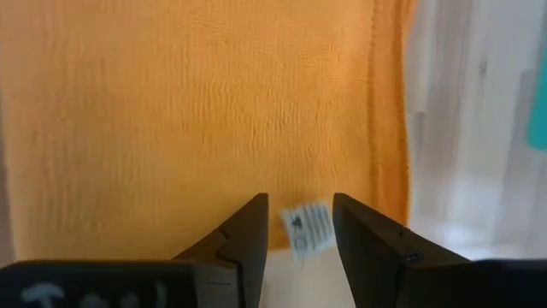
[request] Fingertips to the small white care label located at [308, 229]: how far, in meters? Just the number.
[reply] 0.014
